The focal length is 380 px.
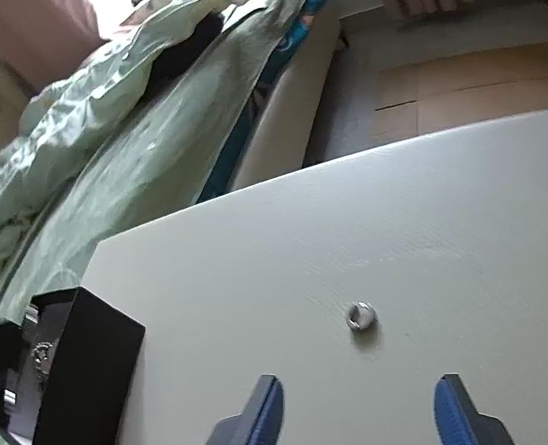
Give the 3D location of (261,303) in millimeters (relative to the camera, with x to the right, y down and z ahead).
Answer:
(-7, 43, 201)

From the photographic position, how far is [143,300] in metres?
0.273

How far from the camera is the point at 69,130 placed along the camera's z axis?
70.3 cm

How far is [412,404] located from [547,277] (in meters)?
0.074

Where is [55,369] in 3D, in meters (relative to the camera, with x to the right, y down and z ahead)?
(-0.134, 0.077, 0.187)

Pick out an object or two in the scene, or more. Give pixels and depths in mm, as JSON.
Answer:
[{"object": "box", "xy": [101, 350], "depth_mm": 218}]

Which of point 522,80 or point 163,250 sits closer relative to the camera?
point 163,250

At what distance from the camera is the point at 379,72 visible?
120.7 cm

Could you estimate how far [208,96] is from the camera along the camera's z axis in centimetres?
62.4

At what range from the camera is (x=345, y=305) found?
169 millimetres

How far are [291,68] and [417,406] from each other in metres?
0.935

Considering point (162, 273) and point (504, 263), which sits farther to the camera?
point (162, 273)

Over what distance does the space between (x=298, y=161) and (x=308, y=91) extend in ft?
0.842

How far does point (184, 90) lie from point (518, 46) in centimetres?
101.3

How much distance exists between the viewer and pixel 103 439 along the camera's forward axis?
199mm

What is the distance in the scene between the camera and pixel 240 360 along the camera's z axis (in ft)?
0.607

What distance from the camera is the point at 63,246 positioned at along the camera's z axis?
479 millimetres

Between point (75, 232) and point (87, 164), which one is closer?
point (75, 232)
